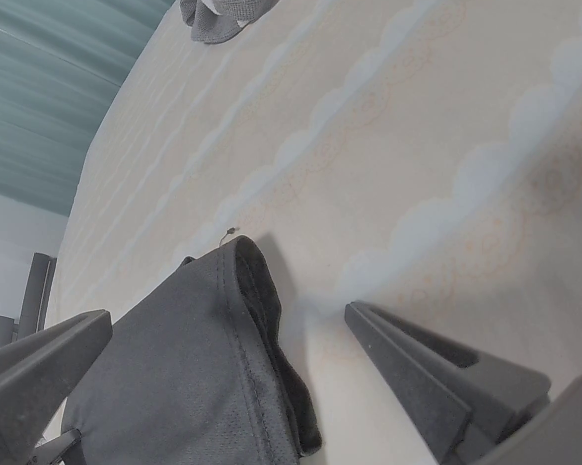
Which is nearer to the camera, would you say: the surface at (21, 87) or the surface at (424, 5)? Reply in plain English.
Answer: From the camera's viewpoint, the closer of the surface at (21, 87) and the surface at (424, 5) is the surface at (424, 5).
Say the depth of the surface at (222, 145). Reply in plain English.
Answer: Along the camera's viewing axis, the surface at (222, 145) is 182 mm out.
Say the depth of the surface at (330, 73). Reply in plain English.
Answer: The distance from the camera to the surface at (330, 73) is 129 mm.
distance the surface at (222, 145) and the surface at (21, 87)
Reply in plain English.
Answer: Going straight from the surface at (222, 145) to the surface at (21, 87) covers 1874 mm.
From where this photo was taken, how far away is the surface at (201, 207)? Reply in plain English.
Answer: The surface at (201, 207) sits 181 mm from the camera.
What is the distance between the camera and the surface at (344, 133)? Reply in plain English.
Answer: In camera coordinates, the surface at (344, 133) has a depth of 118 mm.
